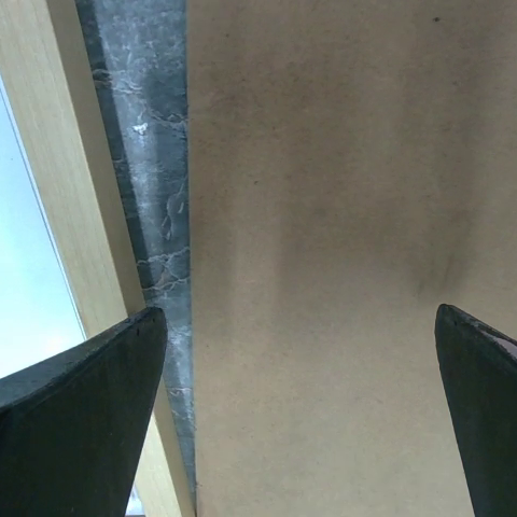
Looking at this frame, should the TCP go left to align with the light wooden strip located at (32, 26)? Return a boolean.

True

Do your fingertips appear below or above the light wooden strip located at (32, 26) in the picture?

Below

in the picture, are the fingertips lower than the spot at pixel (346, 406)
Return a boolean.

False

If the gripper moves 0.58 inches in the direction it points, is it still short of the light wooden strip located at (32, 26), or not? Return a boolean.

True

